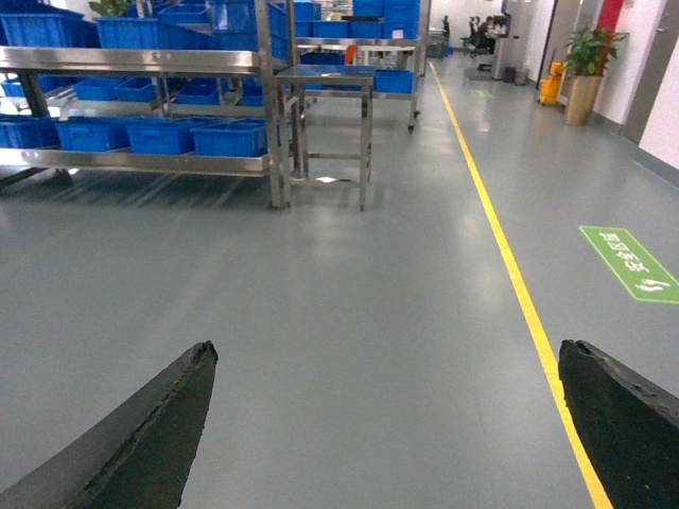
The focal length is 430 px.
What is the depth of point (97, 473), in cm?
6.3
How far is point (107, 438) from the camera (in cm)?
6.9
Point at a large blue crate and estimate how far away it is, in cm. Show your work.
Position in the image: (19, 132)
Endpoints: (29, 117), (29, 147)
Size in pixels = 147 - 117 = 30 px
Physical size ~ 17.7 cm
Distance = focal length * physical size / size in pixels = 430 * 17.7 / 30 = 253.7 cm
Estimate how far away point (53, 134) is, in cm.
261.2
